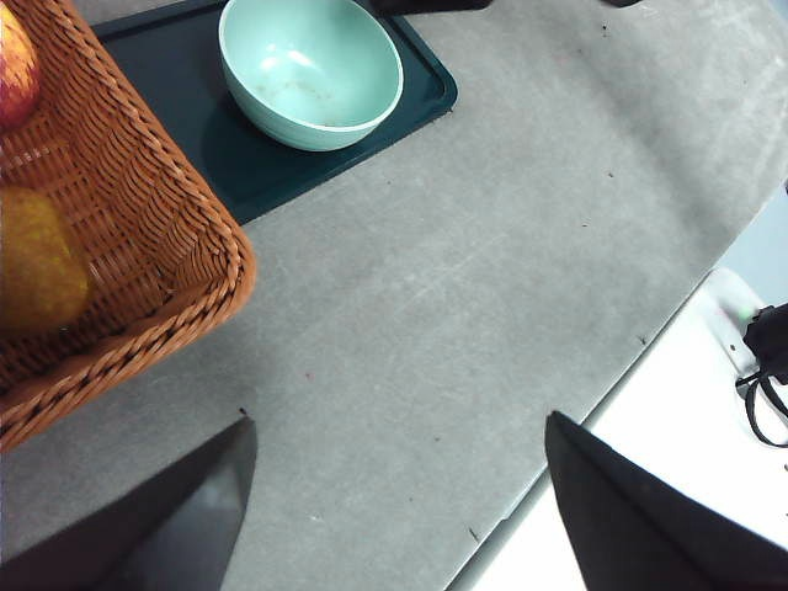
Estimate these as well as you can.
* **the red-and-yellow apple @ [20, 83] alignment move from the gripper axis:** Left 18.9 cm; up 7.3 cm.
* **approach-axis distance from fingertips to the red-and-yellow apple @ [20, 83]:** 18.9 cm.
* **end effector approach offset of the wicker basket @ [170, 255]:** 19.7 cm.
